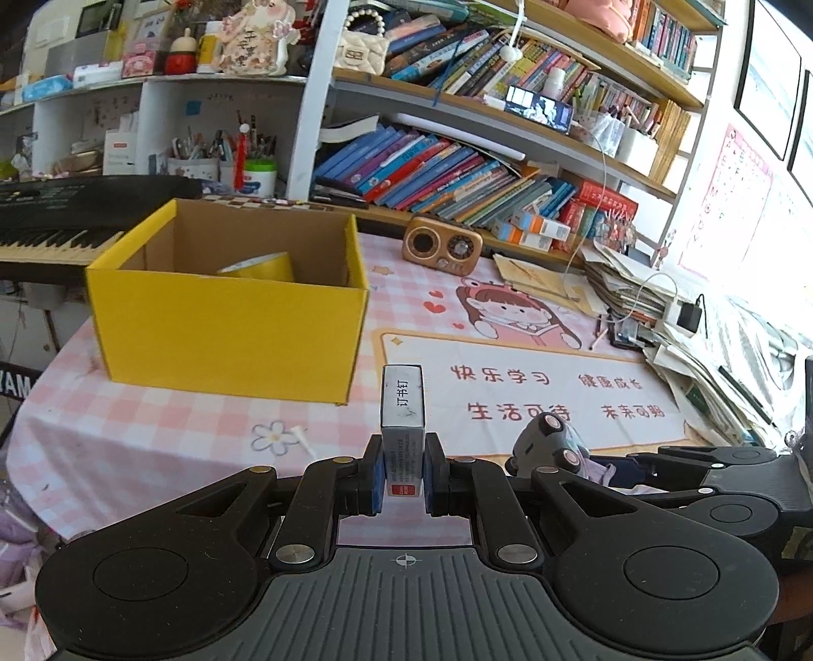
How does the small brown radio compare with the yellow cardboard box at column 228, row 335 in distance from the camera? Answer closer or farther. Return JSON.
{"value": "farther"}
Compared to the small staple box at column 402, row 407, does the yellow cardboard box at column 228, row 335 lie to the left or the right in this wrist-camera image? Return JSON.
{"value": "left"}
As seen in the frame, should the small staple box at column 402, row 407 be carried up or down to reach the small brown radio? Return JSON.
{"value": "up"}
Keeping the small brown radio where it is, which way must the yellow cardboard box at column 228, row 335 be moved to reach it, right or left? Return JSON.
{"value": "right"}
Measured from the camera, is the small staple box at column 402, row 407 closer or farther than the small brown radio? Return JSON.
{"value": "closer"}
